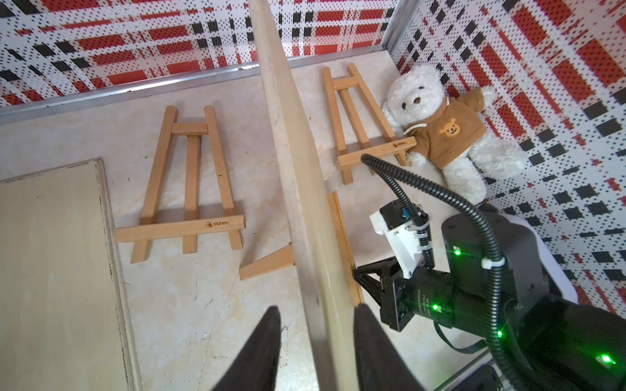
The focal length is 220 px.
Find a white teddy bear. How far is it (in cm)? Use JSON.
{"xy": [444, 124], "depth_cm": 47.7}
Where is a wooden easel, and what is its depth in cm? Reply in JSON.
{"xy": [148, 231], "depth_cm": 34.7}
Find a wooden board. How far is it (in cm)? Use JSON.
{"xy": [66, 340], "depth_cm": 31.9}
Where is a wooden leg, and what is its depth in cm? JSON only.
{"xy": [164, 145], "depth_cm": 40.9}
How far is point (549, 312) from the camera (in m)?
0.19
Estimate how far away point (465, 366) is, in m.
0.41
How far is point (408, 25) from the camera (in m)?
0.60
